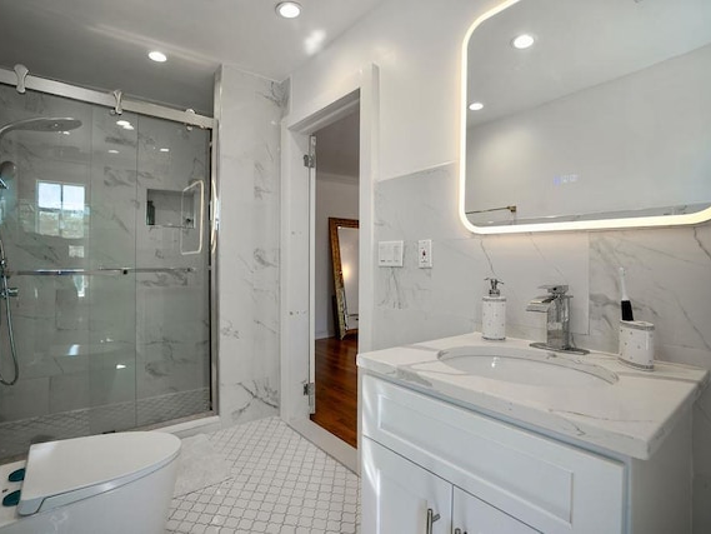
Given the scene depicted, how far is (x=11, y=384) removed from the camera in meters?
2.15

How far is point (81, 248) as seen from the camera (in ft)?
7.58

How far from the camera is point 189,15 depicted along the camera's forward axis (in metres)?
1.83

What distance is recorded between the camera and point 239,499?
160cm

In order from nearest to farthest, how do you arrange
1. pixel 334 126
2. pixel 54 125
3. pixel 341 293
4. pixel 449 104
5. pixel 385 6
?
pixel 449 104 → pixel 385 6 → pixel 54 125 → pixel 334 126 → pixel 341 293

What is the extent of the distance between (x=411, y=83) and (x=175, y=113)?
1596 millimetres

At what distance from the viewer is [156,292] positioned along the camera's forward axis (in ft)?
8.35

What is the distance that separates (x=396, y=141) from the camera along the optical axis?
5.41ft

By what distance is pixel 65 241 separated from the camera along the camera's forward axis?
226 cm

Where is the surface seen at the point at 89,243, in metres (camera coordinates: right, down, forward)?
(-1.68, -0.15, 2.33)

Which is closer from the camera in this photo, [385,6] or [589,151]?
[589,151]

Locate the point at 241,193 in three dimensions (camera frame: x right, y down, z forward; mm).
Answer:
(-727, -471, 2367)

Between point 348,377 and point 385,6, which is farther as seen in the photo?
point 348,377

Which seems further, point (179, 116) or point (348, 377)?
point (348, 377)

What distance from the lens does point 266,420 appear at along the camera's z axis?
2.43 m

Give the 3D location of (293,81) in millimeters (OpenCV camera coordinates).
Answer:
(-405, -1195, 2397)

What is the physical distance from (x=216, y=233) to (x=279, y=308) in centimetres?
63

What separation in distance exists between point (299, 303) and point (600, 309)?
1.75 meters

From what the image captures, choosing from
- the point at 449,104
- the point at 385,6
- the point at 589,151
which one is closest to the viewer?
the point at 589,151

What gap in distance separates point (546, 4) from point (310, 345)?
2.09 m

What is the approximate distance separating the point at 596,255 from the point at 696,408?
419 mm

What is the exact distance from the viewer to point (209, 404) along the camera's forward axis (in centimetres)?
241

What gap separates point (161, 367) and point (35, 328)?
75cm
